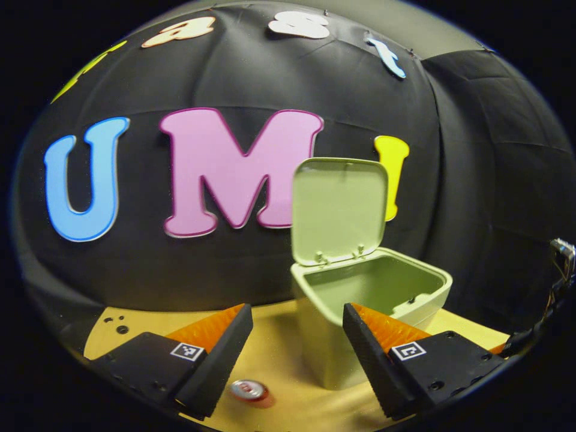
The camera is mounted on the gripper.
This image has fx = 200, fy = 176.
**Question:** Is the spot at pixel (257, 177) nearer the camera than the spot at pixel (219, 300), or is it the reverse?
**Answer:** spot at pixel (257, 177)

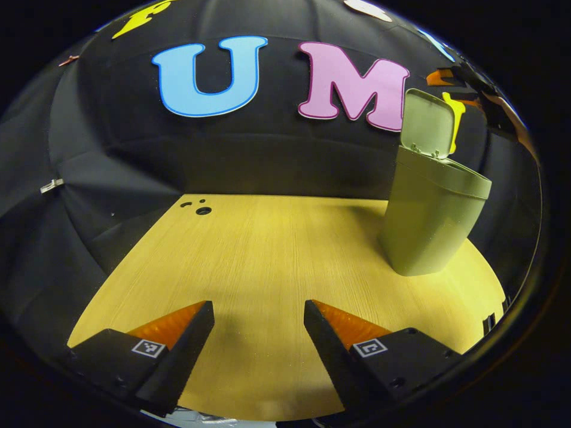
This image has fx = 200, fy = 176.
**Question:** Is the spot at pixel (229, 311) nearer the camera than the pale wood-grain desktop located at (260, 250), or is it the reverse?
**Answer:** spot at pixel (229, 311)

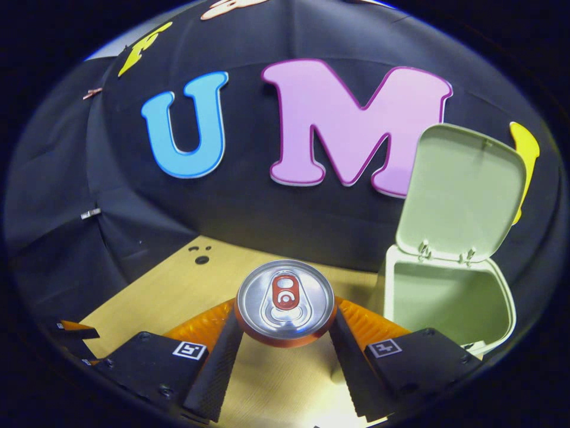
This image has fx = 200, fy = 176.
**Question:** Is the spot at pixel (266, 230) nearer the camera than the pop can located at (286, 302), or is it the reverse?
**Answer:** pop can located at (286, 302)

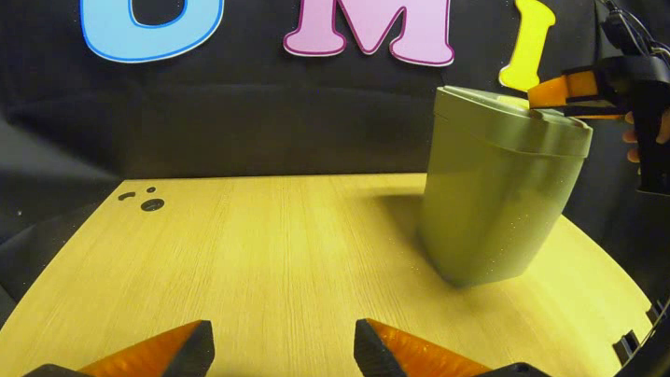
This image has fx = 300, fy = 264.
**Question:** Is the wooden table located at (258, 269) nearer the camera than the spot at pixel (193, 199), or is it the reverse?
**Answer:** wooden table located at (258, 269)

